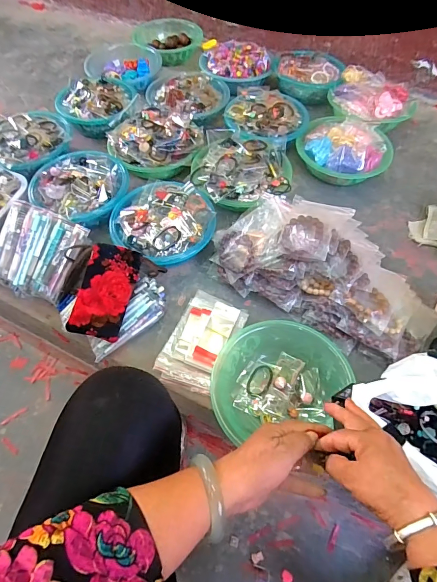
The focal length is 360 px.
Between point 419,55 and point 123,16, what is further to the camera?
point 123,16

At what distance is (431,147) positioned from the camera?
1.04 meters

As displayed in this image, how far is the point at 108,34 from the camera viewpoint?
4.817 ft

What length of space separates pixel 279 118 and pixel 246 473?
86.9 centimetres

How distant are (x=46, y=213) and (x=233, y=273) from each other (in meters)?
0.39

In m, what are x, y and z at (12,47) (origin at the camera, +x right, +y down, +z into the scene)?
(-0.757, -0.896, 1.319)

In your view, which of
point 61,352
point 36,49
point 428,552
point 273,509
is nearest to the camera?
point 428,552

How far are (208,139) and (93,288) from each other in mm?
499

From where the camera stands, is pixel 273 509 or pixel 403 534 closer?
pixel 403 534

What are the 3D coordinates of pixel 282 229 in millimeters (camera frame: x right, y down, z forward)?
(126, -122, 712)

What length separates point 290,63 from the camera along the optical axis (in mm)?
1098

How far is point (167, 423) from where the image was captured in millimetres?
420

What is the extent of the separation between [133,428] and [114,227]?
1.595 ft

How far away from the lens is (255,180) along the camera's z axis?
83.9 centimetres

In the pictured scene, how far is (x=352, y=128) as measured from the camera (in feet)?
3.06

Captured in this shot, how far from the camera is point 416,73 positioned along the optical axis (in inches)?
44.90

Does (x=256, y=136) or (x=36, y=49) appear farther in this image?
(x=36, y=49)

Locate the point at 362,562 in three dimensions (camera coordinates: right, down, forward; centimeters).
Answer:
(27.0, 50.8, 67.2)

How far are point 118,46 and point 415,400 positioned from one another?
1341 millimetres

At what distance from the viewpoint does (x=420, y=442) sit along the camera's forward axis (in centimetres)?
56.9

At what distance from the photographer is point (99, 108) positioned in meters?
1.00

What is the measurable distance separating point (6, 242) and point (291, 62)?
38.11 inches

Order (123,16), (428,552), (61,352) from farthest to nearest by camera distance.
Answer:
(123,16)
(61,352)
(428,552)
